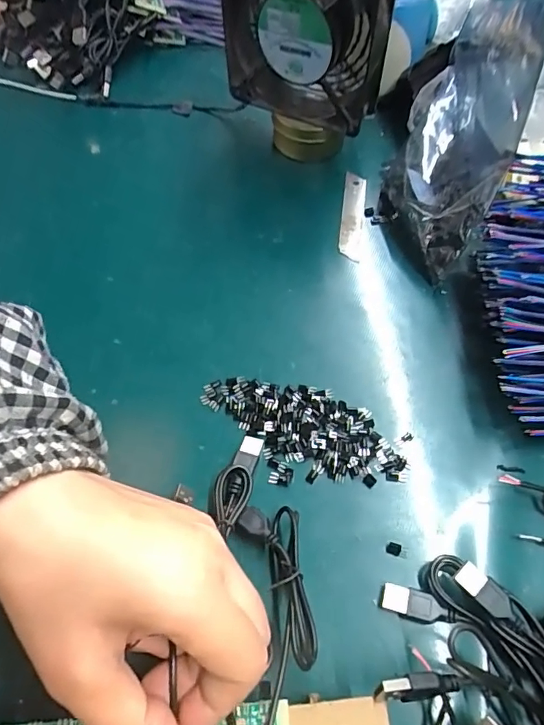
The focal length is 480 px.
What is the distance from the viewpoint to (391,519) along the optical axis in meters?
0.272

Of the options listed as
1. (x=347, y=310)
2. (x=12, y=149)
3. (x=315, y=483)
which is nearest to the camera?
(x=315, y=483)

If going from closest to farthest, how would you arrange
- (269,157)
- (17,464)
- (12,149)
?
(17,464), (269,157), (12,149)

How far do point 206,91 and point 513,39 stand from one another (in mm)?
283

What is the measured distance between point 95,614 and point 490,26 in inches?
15.64

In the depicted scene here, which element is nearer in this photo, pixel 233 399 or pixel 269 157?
pixel 233 399

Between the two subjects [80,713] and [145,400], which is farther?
[145,400]

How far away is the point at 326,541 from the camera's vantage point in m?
0.266

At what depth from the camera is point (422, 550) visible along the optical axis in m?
0.264

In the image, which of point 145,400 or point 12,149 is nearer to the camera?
point 145,400

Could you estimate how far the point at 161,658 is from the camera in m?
0.202

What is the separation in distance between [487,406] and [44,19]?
513mm

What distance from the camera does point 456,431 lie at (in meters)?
0.303

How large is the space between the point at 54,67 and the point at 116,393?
350 mm

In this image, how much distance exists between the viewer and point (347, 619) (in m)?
0.248

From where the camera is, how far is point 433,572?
25.0cm

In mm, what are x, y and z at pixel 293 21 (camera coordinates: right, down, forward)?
(16, -236, 345)

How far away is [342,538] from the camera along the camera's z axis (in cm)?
26.7

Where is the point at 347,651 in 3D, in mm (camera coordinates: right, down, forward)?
(39, 149, 240)

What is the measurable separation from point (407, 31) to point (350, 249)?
20.4 cm

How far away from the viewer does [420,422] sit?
304mm

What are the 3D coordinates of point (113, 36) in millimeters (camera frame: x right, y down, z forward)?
(-146, -301, 467)

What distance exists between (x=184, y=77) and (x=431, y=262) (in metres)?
0.332
